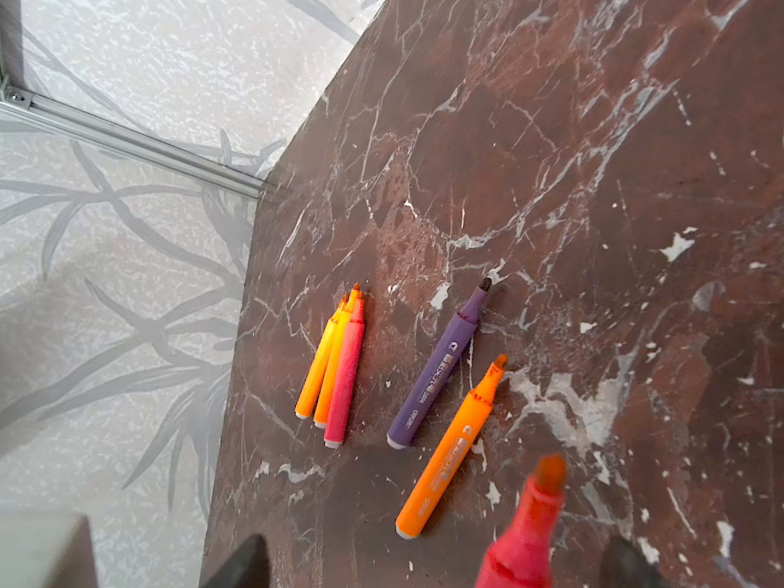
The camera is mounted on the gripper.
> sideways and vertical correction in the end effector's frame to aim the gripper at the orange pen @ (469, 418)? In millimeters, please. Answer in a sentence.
Shift 24 mm right and 76 mm down.
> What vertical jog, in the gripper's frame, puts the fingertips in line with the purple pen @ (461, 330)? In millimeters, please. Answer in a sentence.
The gripper should go 48 mm down.
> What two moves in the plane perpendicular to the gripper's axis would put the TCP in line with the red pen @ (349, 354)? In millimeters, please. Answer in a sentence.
You'd move 63 mm left and 122 mm down.
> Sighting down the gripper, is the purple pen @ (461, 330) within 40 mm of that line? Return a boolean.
false
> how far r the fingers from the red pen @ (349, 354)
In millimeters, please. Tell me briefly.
roughly 291 mm
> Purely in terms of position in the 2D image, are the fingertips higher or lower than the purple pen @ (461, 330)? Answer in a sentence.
In the 2D image, the fingertips appear lower than the purple pen @ (461, 330).
